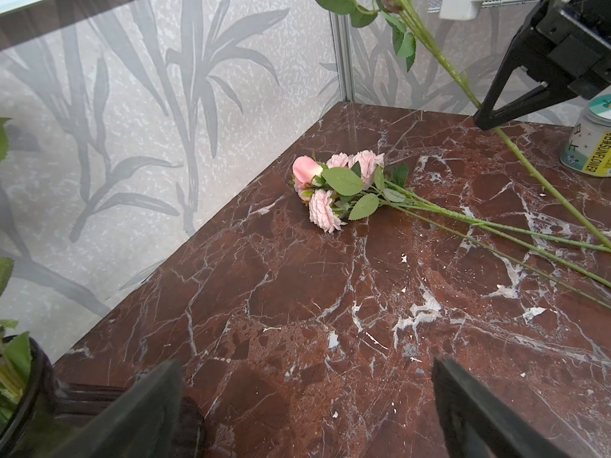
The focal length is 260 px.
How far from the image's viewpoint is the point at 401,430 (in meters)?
0.269

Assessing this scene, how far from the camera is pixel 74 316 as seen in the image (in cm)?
45.1

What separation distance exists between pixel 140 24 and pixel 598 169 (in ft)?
2.441

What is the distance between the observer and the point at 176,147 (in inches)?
19.66

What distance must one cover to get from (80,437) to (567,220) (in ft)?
1.757

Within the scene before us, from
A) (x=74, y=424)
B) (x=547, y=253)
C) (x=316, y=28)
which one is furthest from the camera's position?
(x=316, y=28)

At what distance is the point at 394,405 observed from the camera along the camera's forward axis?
0.284 meters

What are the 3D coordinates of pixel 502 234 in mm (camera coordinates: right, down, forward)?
(290, 8, 375)

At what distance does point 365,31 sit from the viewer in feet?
2.219

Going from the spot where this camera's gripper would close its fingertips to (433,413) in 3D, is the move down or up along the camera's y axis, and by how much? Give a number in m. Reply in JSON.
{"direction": "down", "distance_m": 0.133}

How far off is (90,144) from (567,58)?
567mm

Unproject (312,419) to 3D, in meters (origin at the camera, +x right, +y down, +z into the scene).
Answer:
(0.008, 0.204, 0.294)

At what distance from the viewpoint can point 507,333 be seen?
300mm

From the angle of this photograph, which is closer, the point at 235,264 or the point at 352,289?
the point at 352,289

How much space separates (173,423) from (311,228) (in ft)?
1.314

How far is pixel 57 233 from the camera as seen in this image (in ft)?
1.321

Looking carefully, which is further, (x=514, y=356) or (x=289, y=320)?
(x=289, y=320)

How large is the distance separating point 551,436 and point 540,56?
0.319 m

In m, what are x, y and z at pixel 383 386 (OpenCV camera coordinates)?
(0.091, 0.171, 0.297)

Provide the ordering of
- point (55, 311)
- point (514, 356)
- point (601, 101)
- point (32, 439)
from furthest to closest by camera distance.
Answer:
point (55, 311) → point (601, 101) → point (514, 356) → point (32, 439)

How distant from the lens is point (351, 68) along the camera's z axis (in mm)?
762

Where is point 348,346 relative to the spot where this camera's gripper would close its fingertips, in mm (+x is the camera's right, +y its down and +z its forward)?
(55, 93, 239)

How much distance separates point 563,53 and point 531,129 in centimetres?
42.3

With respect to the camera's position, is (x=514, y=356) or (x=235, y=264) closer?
(x=514, y=356)

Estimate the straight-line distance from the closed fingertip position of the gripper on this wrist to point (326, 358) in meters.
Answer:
0.260

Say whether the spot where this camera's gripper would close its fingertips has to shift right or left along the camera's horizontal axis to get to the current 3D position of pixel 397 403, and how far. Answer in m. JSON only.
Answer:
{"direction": "right", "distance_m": 0.101}

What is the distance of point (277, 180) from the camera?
601 millimetres
